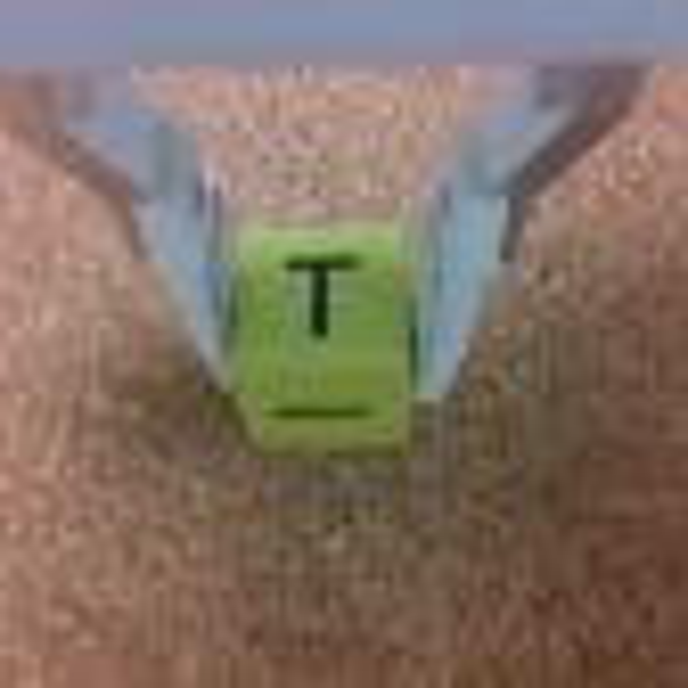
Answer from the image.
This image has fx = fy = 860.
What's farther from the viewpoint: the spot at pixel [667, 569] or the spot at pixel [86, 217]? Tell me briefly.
Looks like the spot at pixel [86, 217].
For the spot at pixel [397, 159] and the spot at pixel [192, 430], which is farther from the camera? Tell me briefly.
The spot at pixel [397, 159], it's more distant.
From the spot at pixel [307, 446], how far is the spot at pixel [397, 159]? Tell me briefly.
About 9 centimeters, straight-line.
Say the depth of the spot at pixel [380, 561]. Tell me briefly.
17 centimeters from the camera.
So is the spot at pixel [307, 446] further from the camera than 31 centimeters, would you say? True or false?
False
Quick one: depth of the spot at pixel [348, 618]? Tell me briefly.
It's roughly 17 centimeters from the lens.
